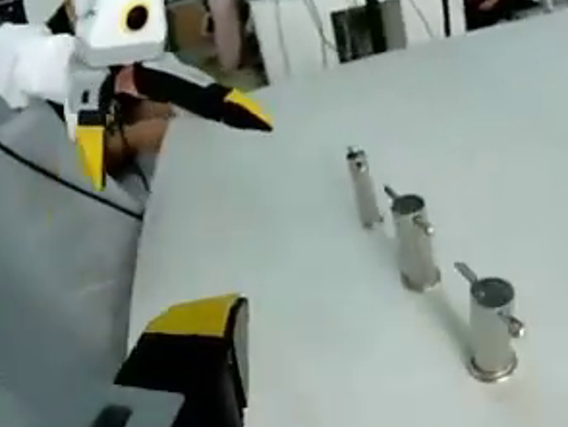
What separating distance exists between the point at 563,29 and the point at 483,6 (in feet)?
5.528

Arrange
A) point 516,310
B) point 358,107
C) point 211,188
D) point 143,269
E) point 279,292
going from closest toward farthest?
1. point 516,310
2. point 279,292
3. point 143,269
4. point 211,188
5. point 358,107

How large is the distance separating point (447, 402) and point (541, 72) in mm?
475

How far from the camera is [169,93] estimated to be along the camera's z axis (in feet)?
1.129

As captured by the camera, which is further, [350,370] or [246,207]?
[246,207]

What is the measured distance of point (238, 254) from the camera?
339mm

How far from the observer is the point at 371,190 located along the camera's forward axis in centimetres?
30.0

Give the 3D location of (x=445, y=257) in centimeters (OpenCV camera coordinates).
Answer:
(10.8, 3.3, 26.5)

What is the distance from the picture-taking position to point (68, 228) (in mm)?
365

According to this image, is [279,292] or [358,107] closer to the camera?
[279,292]

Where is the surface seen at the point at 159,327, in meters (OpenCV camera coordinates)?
(-0.034, 0.030, 0.102)

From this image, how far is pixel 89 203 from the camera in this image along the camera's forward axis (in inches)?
15.72

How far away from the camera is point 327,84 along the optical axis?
61.4cm

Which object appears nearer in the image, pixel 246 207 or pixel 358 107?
pixel 246 207

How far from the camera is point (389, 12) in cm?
204.9

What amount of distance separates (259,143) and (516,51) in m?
0.430

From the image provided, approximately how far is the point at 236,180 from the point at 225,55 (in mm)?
3494

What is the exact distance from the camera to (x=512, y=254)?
0.243m

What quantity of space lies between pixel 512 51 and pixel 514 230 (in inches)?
17.26

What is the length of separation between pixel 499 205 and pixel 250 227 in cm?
21.0

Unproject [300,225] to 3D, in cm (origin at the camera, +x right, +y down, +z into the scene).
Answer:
(1.4, 1.0, 34.7)

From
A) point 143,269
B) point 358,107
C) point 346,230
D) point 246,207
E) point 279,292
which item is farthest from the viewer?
point 358,107

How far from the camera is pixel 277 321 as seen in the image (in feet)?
0.883
